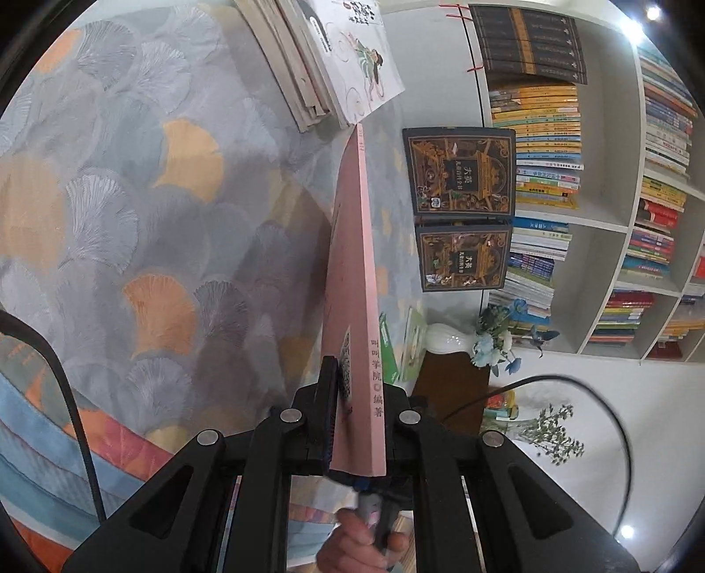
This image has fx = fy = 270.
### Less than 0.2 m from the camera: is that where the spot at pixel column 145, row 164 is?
yes

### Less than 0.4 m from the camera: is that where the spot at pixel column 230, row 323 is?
yes

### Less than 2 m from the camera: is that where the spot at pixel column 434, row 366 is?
yes

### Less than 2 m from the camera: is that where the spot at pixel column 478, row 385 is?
yes

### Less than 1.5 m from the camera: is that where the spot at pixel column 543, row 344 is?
yes

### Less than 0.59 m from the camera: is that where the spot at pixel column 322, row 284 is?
yes

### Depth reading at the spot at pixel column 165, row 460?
~0.121 m

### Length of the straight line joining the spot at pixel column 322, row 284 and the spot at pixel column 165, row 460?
~0.211 m

